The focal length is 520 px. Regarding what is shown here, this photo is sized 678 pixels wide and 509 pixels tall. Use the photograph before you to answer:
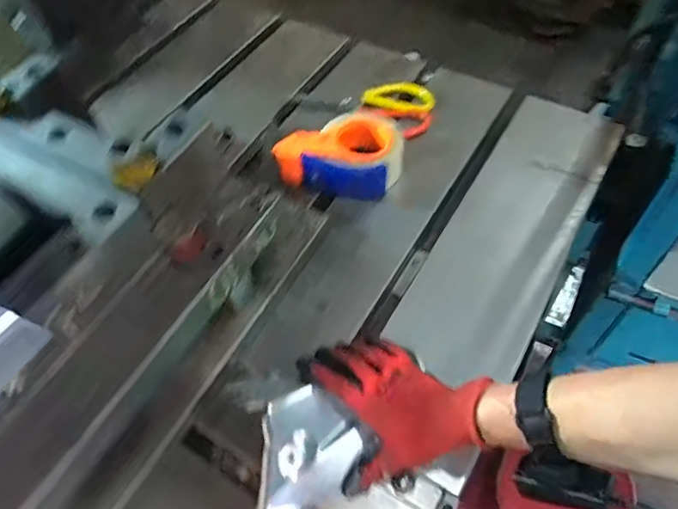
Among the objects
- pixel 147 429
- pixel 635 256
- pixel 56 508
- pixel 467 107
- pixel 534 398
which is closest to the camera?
pixel 534 398

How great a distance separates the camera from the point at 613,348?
784 millimetres

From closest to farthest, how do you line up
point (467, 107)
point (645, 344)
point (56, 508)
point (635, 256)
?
point (56, 508) < point (635, 256) < point (645, 344) < point (467, 107)

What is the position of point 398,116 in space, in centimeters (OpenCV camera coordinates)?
(9.2, -21.4, 81.1)

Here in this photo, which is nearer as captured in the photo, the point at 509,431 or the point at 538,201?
the point at 509,431

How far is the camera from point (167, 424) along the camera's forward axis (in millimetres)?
519

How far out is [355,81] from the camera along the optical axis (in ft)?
3.113

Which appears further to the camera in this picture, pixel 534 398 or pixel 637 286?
pixel 637 286

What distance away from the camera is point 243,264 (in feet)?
1.833

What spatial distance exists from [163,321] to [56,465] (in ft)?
0.495

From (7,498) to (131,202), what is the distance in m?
0.262

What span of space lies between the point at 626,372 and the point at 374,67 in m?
0.684

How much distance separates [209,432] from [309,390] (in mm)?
117

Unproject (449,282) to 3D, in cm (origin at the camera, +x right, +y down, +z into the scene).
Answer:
(14.2, 3.6, 67.0)

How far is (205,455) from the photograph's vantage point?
53.6 cm

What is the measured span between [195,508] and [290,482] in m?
0.093

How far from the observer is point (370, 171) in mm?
668

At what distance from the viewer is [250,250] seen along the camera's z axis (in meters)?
0.559

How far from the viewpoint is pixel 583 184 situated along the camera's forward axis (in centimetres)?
69.5

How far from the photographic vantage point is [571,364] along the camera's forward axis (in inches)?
33.05

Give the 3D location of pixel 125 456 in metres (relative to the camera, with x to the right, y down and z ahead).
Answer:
(-0.207, 0.195, 0.506)

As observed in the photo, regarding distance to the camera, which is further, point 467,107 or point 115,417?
point 467,107

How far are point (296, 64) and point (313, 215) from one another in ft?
1.389
